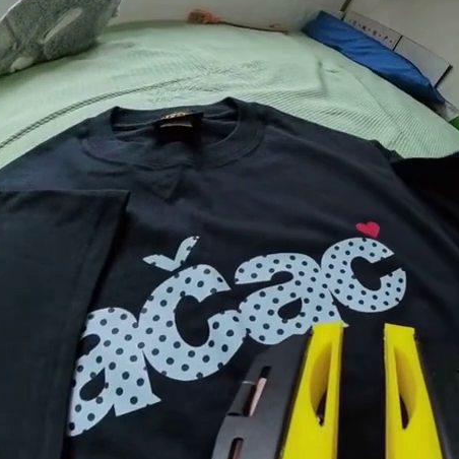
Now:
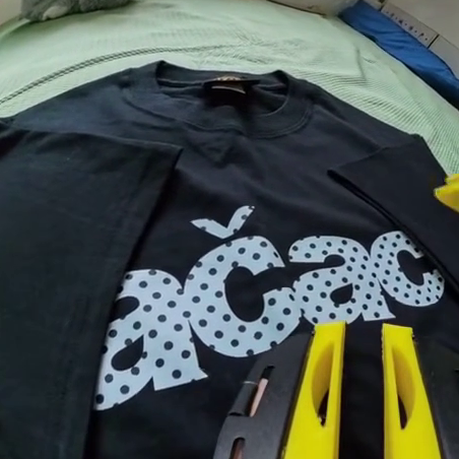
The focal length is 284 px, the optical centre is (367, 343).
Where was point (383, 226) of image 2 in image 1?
[335, 236]
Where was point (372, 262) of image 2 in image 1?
[322, 273]
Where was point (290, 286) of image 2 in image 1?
[236, 308]
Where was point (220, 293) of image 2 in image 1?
[171, 323]
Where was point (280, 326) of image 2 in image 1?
[225, 348]
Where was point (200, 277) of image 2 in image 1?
[152, 310]
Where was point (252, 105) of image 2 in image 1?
[201, 136]
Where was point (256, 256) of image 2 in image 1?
[200, 284]
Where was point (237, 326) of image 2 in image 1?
[186, 352]
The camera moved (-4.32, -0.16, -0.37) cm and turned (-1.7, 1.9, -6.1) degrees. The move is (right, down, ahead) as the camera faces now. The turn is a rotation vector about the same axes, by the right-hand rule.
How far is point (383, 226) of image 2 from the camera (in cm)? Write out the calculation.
In image 1: (335, 236)
Lens distortion: too large to triangulate
Depth ~ 25.8 cm
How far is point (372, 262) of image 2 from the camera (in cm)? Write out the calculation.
In image 1: (322, 273)
Lens distortion: small
With the camera's turn undone = (322, 273) rotated by (1.7, -1.9, 6.1) degrees = (320, 259)
Parallax in x = 320 - 372 = -52 px
Pixels from centre = 320 - 367 = -47 px
Depth = (focal length * move right - pixels from centre * move ahead) / parallax = (284 * (-4.32) - (-47) * (-0.37)) / (-52) = (-1226.88 - 17.39) / (-52) = -1244.27 / (-52) = 23.9 cm
